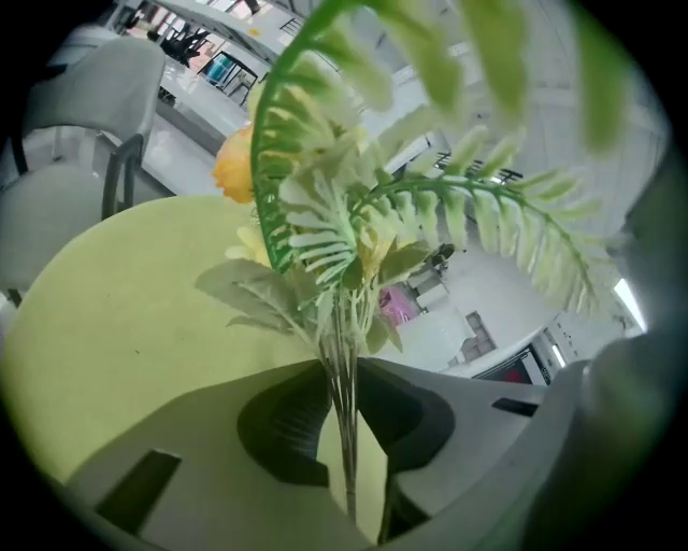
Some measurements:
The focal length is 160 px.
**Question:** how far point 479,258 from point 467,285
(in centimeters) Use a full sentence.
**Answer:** The straight-line distance between point 479,258 and point 467,285 is 79.0 cm.

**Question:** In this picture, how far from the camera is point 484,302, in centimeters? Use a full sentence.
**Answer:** In camera coordinates, point 484,302 has a depth of 277.8 cm.

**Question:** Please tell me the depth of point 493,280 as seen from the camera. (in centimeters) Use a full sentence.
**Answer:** From where the picture was taken, point 493,280 is about 282.8 cm away.

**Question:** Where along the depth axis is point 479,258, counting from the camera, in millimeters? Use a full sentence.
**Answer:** The camera is separated from point 479,258 by 3259 mm.

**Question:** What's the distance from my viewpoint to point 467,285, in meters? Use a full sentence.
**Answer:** Point 467,285 lies at roughly 3.221 m from the camera.

